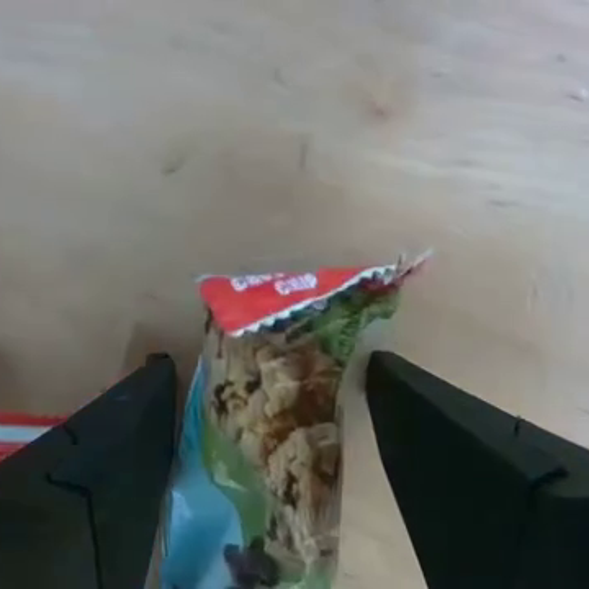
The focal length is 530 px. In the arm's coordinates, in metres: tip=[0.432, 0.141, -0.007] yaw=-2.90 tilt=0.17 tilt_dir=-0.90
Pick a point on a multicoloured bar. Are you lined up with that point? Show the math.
Multicoloured bar: pixel (277, 408)
Where the gripper would land: (286, 380)
Error right in the image ≈ -0.002 m
Error up in the image ≈ 0.005 m (measured in the arm's xy plane; from this camera angle, the point appears below the landing spot)
Image right, in the arm's axes = (cos(yaw), sin(yaw)) = (cos(-2.90), sin(-2.90)) = (-0.971, -0.239)
Image up, in the arm's axes = (-sin(yaw), cos(yaw)) = (0.239, -0.971)
Move = error right × image right + error up × image up = -0.002 × (-0.971, -0.239) + 0.005 × (0.239, -0.971) = (0.003, -0.004) m
Goal = tip + move = (0.432, 0.141) + (0.003, -0.004) = (0.435, 0.137) m
Length of the move = √(0.003² + (-0.004)²) = 0.005 m
Lined up (within 0.02 m)? 0.005 < 0.02, so yes
